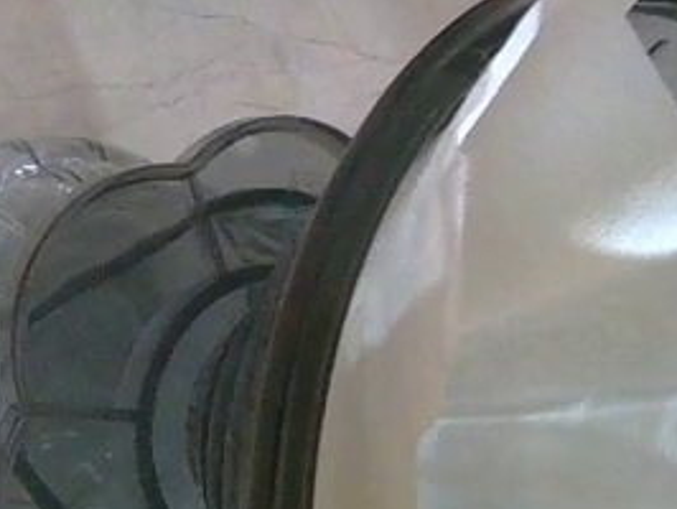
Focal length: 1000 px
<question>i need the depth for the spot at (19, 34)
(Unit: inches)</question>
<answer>About 9.2 in.</answer>
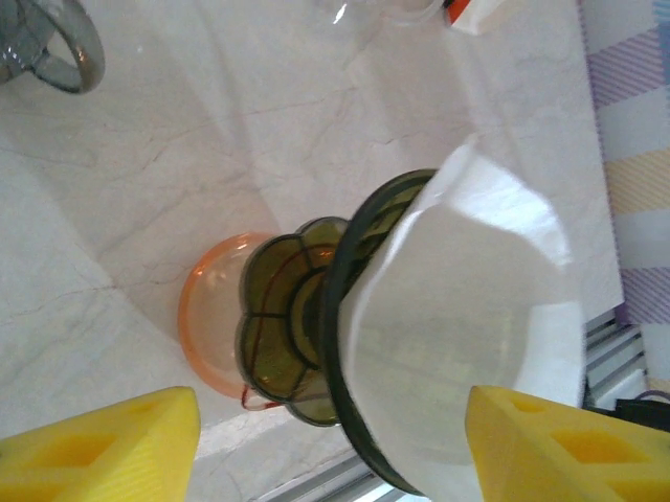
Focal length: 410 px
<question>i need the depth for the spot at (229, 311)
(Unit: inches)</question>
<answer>About 10.2 in.</answer>
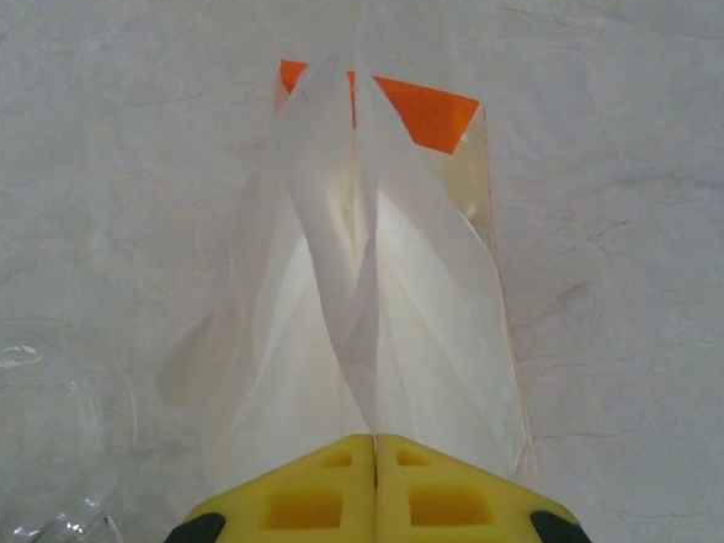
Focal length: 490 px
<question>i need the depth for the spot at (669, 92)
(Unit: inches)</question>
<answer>About 9.9 in.</answer>
